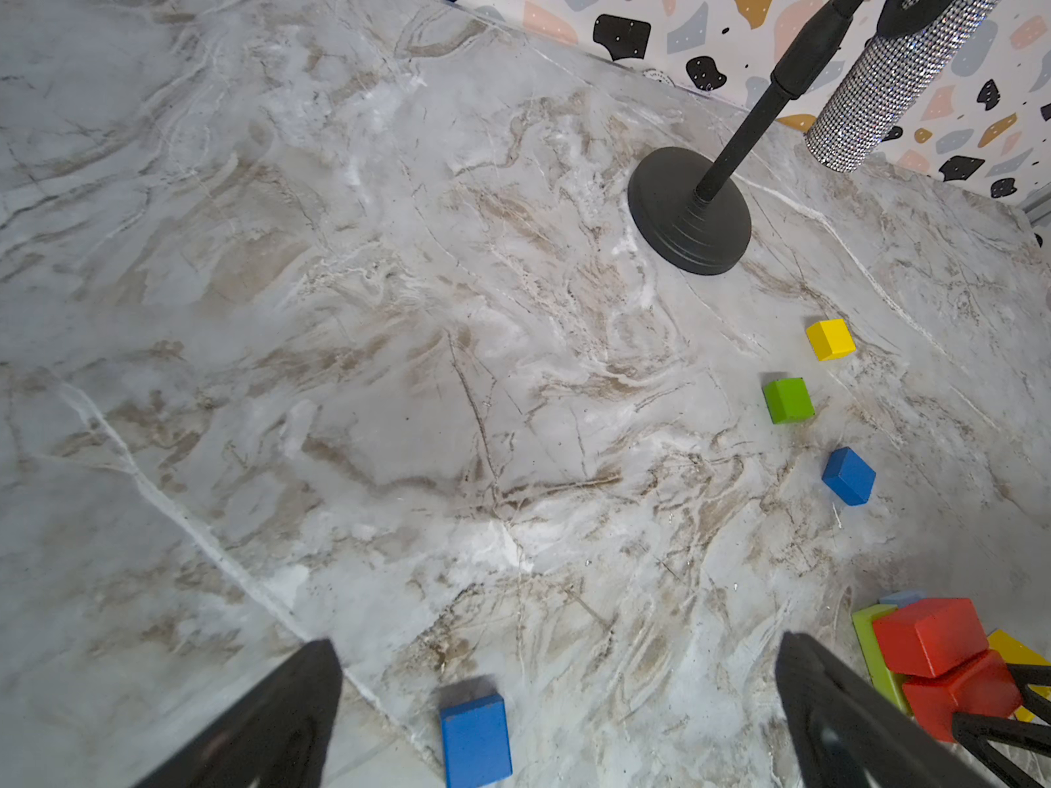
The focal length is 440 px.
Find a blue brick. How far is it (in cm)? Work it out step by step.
Position in the image: (476, 741)
Opposite edges: (443, 746), (509, 738)
Size in the image = sqrt((509 - 443)^2 + (746 - 738)^2) = 66 px
Real size: about 3.0 cm
Depth = focal length * real size / size in the image = 440 * 3.0 / 66 = 20.0 cm
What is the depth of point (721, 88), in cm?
48.7
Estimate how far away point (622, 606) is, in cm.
26.2
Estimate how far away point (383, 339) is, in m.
0.26
